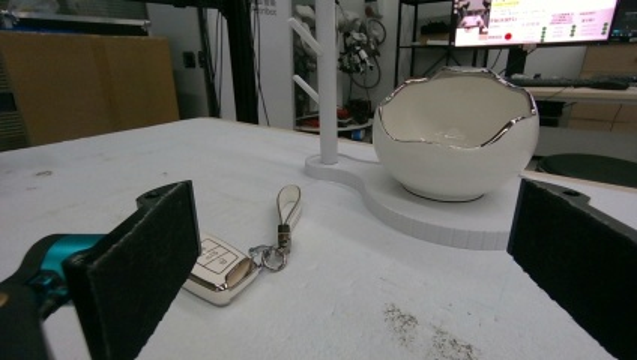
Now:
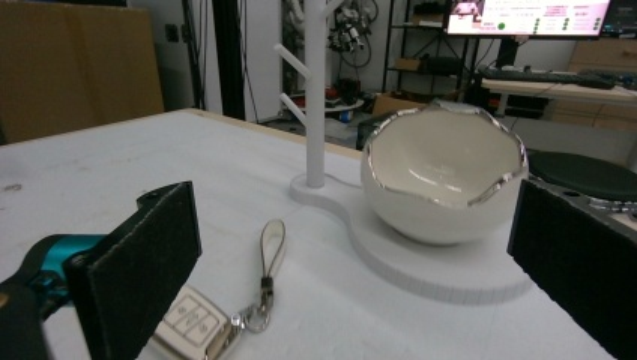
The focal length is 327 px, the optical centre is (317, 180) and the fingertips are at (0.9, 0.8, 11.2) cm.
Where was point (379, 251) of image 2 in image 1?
[395, 206]
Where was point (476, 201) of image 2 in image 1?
[486, 143]
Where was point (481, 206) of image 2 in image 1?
[491, 146]
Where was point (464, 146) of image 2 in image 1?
[473, 107]
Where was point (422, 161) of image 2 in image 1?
[433, 126]
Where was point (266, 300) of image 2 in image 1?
[284, 245]
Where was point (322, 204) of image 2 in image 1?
[336, 177]
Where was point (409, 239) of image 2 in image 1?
[424, 198]
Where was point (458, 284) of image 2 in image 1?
[475, 228]
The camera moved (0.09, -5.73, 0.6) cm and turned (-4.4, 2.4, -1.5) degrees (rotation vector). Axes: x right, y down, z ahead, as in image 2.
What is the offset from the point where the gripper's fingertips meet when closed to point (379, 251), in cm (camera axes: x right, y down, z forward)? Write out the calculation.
Same point in image 1: (395, 206)
Lens distortion: small
With the camera's turn undone = (395, 206) rotated by (4.4, -2.4, 1.5) degrees = (380, 183)
Disparity in y = 183 - 251 = -68 px
Pixels from centre = 183 - 180 = 3 px
Depth = (focal length × move down - pixels from centre × move ahead) / disparity = (327 × (-5.73) - 3 × 0.6) / (-68) = (-1873.71 - 1.8) / (-68) = -1875.51 / (-68) = 27.6 cm
Right of the camera = (x - centre x) × depth / focal length = (379 - 317) × 27.6 / 327 = 5.2 cm
Down from the camera = (y - centre y) × depth / focal length = (251 - 180) × 27.6 / 327 = 6.0 cm
From the fingertips = (right, down, depth) - fingertips = (5.2, 6.0, 27.6) - (0.9, 0.8, 11.2) = (4.3, 5.2, 16.4) cm
Would the fingertips close on that exact spot? no
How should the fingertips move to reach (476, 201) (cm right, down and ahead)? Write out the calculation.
Same point in image 1: (486, 143)
Lens distortion: small
With the camera's turn undone = (486, 143) rotated by (4.4, -2.4, 1.5) degrees = (472, 123)
Disparity in y = 123 - 201 = -78 px
Pixels from centre = 123 - 180 = -57 px
Depth = (focal length × move down - pixels from centre × move ahead) / disparity = (327 × (-5.73) - (-57) × 0.6) / (-78) = (-1873.71 - (-34.2)) / (-78) = -1839.51 / (-78) = 23.6 cm
Right of the camera = (x - centre x) × depth / focal length = (476 - 317) × 23.6 / 327 = 11.5 cm
Down from the camera = (y - centre y) × depth / focal length = (201 - 180) × 23.6 / 327 = 1.5 cm
From the fingertips = (right, down, depth) - fingertips = (11.5, 1.5, 23.6) - (0.9, 0.8, 11.2) = (10.6, 0.7, 12.4) cm
Would the fingertips close on that exact spot? no
